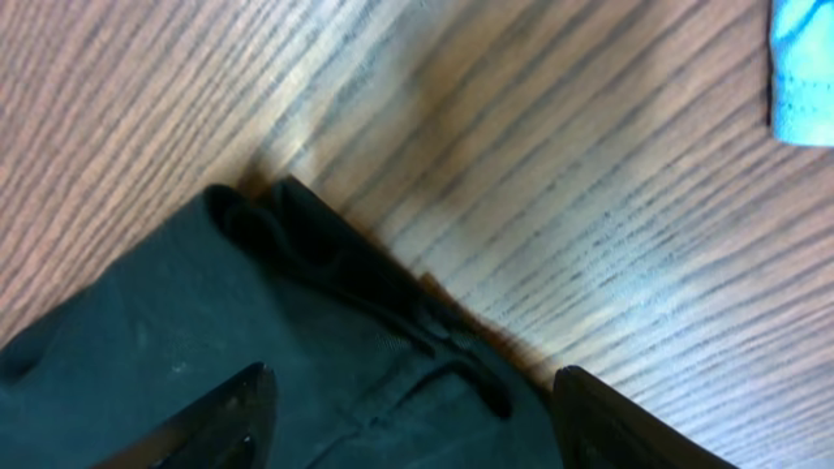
Measured at the fingertips, my distance to the black fabric near column 253, row 284 is 7.5 centimeters.
